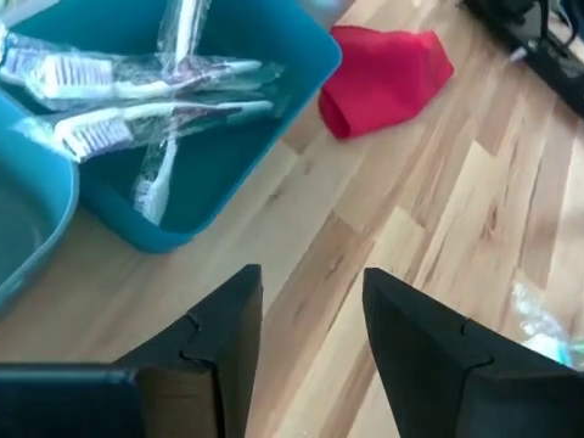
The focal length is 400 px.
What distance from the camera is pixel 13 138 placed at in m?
0.161

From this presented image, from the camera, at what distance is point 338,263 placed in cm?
28.9

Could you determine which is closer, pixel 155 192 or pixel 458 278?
pixel 155 192

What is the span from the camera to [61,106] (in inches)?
5.93

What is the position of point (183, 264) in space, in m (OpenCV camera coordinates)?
(-0.067, 0.028, 0.238)

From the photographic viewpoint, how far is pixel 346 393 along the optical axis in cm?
25.6

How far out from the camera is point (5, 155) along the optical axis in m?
0.178

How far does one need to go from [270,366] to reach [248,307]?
175mm

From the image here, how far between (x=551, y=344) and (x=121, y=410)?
16.31 inches

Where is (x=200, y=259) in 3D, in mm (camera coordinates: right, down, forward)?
(-57, 25, 244)

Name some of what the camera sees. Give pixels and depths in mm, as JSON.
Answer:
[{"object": "teal bin", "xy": [212, 164], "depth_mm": 268}]

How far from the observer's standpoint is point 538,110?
0.501 m

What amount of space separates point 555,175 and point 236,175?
1.289 feet

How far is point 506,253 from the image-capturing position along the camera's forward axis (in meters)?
0.376

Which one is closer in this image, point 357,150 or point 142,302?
point 142,302

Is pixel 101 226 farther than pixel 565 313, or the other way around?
pixel 565 313

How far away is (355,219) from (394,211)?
0.138ft

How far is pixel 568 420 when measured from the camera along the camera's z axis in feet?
0.136
